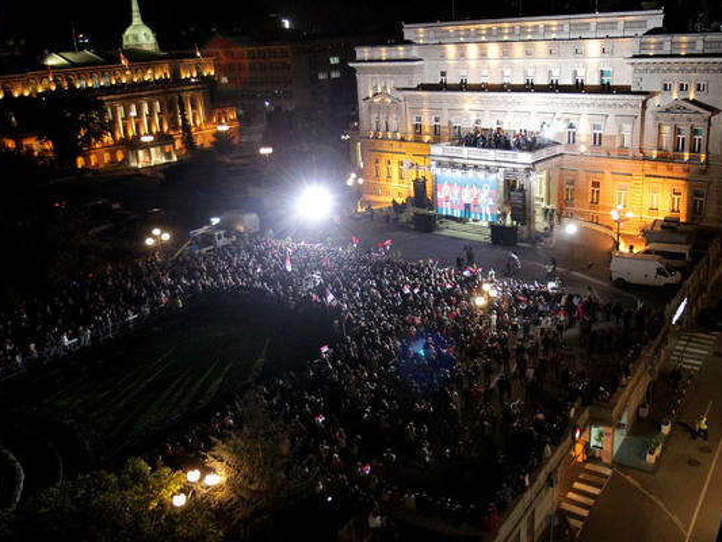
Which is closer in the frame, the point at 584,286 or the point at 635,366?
the point at 635,366

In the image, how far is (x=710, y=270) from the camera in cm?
3947

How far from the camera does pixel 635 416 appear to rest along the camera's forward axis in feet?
93.4

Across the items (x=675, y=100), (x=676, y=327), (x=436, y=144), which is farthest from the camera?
(x=436, y=144)

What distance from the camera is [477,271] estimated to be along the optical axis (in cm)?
3781

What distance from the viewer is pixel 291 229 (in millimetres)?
54543

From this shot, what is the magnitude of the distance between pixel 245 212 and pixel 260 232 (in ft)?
11.1

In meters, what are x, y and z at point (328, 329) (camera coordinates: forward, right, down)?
(35.22, -1.69, 3.05)

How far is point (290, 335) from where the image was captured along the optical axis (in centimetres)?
3683

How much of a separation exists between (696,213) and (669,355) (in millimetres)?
16070

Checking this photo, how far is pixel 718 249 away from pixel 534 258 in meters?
10.7

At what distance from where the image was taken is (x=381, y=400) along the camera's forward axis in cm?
2554

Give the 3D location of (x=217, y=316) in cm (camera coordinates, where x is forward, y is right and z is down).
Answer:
(3988, -845, 267)

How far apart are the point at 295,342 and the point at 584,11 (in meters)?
31.6

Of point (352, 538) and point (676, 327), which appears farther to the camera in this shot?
point (676, 327)

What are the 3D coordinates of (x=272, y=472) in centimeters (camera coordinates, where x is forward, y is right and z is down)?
(1875, -243, 555)

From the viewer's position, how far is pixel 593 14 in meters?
46.8

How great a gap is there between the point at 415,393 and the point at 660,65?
30.4 metres

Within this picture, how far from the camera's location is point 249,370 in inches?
1341

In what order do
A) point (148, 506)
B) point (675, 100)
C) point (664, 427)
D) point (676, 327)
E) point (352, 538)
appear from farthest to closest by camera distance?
point (675, 100) → point (676, 327) → point (664, 427) → point (352, 538) → point (148, 506)

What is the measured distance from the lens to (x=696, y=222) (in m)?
45.0

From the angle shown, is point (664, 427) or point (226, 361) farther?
point (226, 361)

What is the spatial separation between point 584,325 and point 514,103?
2575 centimetres
